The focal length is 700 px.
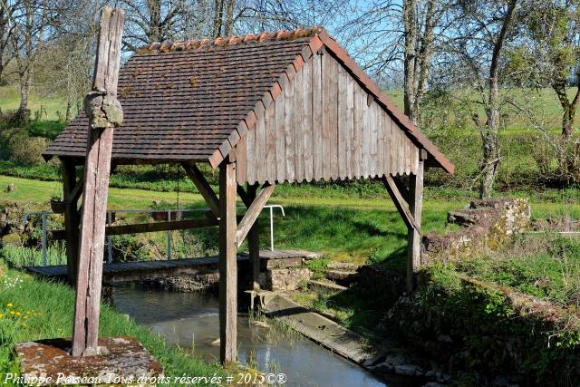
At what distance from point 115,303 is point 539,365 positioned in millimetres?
9311

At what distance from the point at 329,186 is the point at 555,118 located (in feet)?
27.9

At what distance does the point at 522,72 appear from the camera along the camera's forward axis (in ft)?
55.8

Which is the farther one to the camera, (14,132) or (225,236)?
(14,132)

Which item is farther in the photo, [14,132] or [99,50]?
[14,132]

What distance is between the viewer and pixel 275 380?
396 inches

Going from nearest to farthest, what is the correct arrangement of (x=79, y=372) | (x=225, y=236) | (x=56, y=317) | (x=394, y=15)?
(x=79, y=372)
(x=56, y=317)
(x=225, y=236)
(x=394, y=15)

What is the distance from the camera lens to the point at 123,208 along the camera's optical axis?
19609mm

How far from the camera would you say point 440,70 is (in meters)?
17.5

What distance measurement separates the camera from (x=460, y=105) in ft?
54.1

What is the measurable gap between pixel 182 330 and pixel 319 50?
231 inches

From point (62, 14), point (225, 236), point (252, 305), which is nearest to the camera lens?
point (225, 236)

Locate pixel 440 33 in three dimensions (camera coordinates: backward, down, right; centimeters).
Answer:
(-1753, -399, 377)

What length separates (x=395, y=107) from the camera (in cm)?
1170

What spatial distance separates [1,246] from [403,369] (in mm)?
10543

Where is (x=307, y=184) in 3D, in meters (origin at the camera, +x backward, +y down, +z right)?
(-24.62, -0.32, 0.62)

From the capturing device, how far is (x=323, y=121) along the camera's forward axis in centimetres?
1096

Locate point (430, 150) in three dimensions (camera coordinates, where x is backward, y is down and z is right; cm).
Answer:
(-1234, -75, 248)

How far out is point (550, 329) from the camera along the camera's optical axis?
28.4 feet

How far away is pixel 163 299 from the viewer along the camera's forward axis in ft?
51.0

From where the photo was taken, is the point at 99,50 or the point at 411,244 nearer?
the point at 99,50

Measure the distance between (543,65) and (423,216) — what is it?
4.75m

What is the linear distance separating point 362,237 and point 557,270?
6.22m
